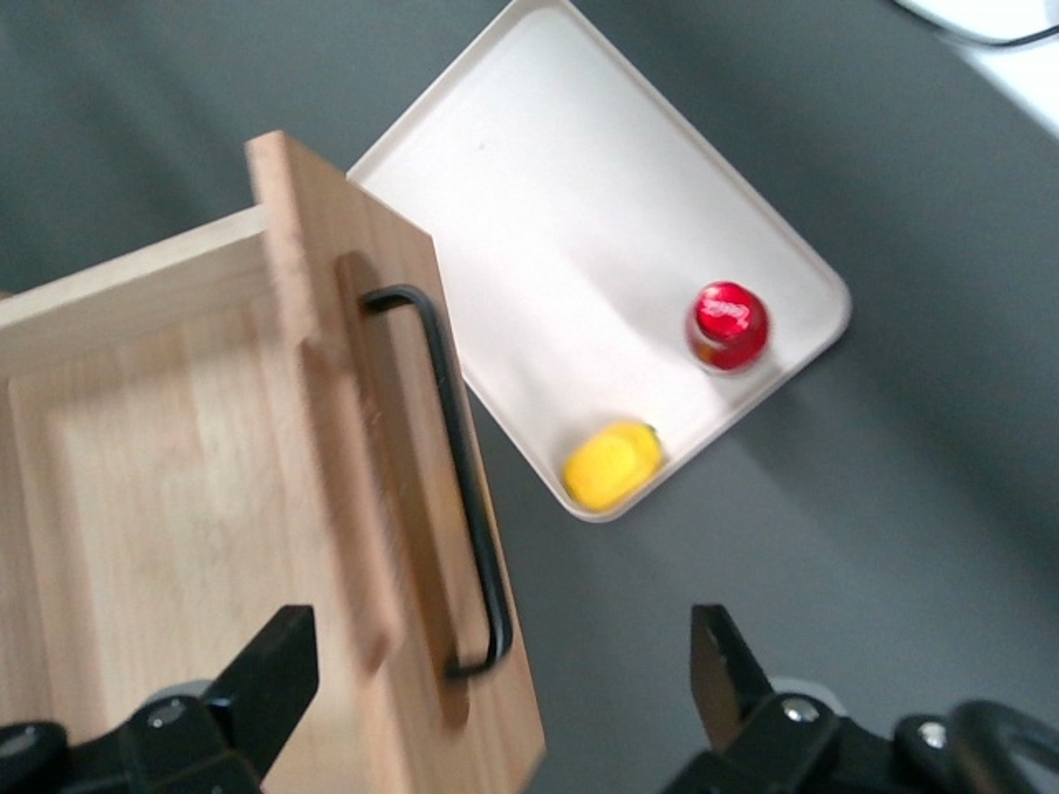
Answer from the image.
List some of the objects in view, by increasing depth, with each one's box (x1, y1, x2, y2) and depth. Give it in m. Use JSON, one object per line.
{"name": "wooden drawer", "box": [0, 132, 543, 794], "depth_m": 0.330}
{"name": "yellow toy lemon", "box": [563, 420, 664, 513], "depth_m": 0.472}
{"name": "white tray", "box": [349, 0, 851, 521], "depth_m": 0.526}

